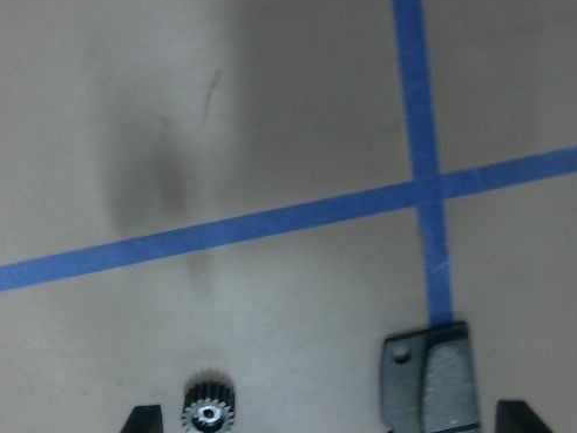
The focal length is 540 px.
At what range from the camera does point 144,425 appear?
13.1 centimetres

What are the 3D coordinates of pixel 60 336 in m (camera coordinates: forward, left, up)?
(0.216, 0.091, -0.048)

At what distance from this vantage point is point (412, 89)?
193 millimetres

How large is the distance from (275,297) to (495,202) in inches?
3.66

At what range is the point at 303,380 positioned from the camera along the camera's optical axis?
0.755 feet

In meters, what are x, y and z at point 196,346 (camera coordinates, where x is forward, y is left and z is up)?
(0.222, 0.038, -0.053)

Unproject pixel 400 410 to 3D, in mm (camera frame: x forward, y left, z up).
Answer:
(231, -48, -82)

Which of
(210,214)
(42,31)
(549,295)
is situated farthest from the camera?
(549,295)

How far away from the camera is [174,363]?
22.3cm

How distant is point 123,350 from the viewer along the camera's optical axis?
0.721 ft

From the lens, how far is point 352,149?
0.198m

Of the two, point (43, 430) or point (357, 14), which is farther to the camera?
point (43, 430)

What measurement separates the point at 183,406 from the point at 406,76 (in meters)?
0.157

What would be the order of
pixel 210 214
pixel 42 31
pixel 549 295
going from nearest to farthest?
pixel 42 31 → pixel 210 214 → pixel 549 295

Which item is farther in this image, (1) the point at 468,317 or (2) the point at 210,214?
(1) the point at 468,317

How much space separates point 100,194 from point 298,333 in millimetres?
95

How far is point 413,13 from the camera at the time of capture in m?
0.184

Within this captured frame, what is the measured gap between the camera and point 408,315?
22.3 centimetres

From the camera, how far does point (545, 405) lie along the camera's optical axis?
24.3 centimetres

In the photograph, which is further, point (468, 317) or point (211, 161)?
point (468, 317)

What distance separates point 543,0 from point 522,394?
0.162m

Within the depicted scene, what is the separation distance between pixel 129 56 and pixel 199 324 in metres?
0.105

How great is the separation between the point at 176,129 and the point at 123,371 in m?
0.103
